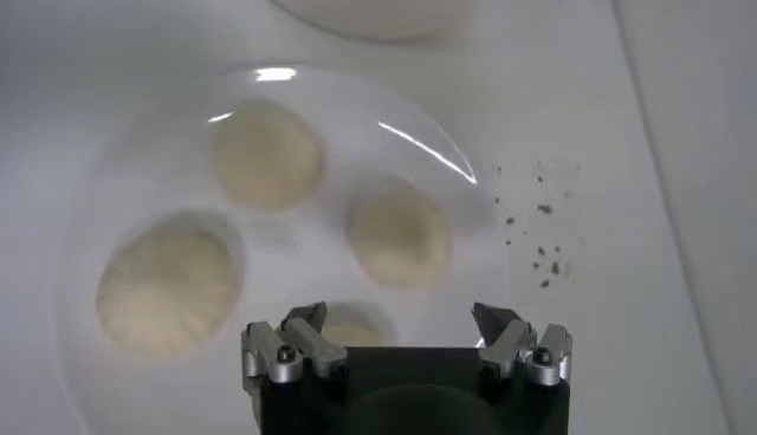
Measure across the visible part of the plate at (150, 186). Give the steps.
Real span ≈ 31.0 cm
Edges: (56, 325), (468, 163)
Span in pixels = √((468 - 56)² + (325 - 163)²) = 443 px
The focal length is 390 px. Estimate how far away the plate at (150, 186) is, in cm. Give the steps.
Depth = focal length · real span / span in pixels = 390 · 31.0 / 443 = 27.3 cm
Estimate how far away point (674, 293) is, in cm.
37.3
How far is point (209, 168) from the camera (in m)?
0.293
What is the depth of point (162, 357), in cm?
25.9
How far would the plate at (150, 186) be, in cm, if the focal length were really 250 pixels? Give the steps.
Depth = focal length · real span / span in pixels = 250 · 31.0 / 443 = 17.5 cm
